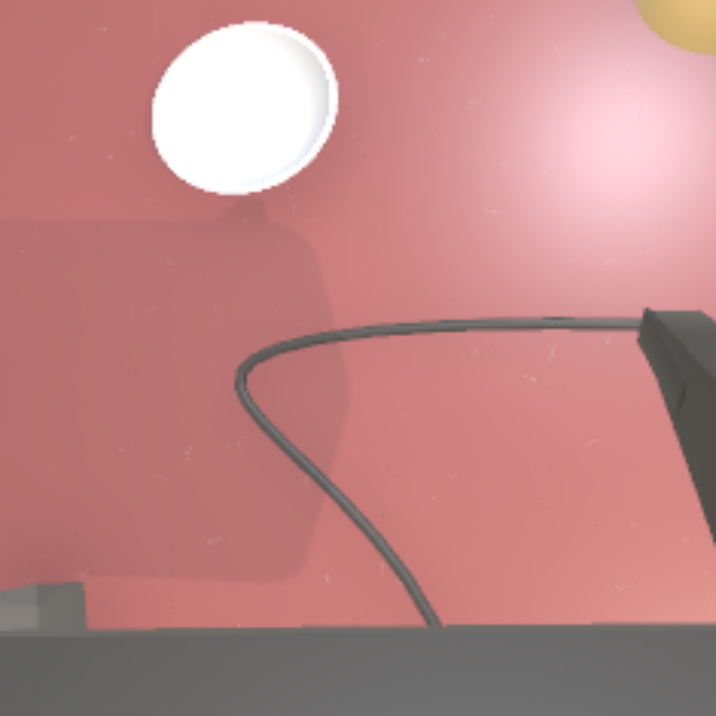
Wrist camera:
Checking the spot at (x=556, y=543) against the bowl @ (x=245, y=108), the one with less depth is the spot at (x=556, y=543).
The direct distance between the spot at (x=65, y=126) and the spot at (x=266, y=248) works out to 122 millimetres.
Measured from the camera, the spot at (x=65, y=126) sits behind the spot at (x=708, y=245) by 53 millimetres.
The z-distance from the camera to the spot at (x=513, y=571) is 335 millimetres.
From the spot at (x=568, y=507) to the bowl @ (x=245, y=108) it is 219 millimetres.
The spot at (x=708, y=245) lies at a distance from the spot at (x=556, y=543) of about 132 millimetres.
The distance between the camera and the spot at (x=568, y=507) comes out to 337 millimetres.
